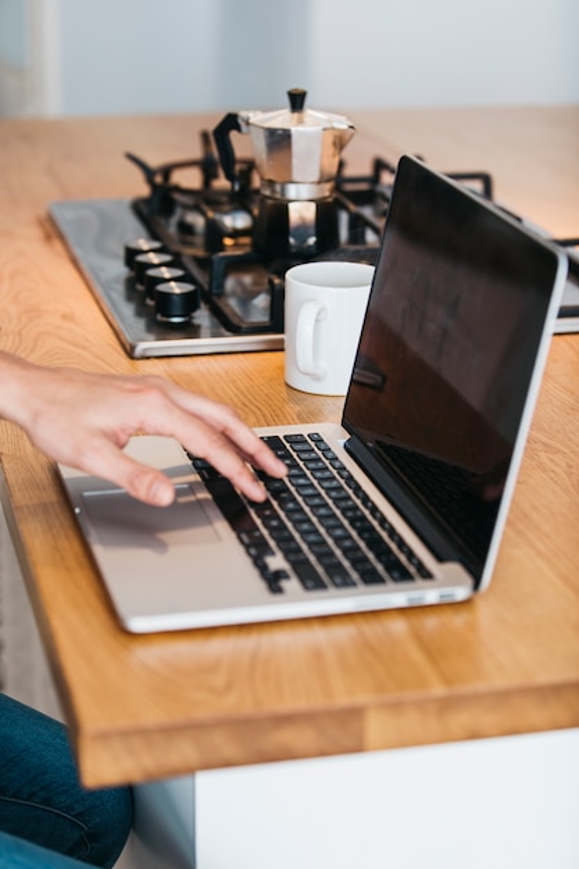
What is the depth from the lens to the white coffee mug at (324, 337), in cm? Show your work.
Opposite edges: (330, 262), (325, 396)
True size across the view ≈ 11.5 cm
Size in pixels = √((330 − 325)² + (396 − 262)²) = 134 px
Focal length ≈ 1920 px
Distance = focal length × true size ÷ size in pixels = 1920 × 11.5 ÷ 134 = 164.8 cm
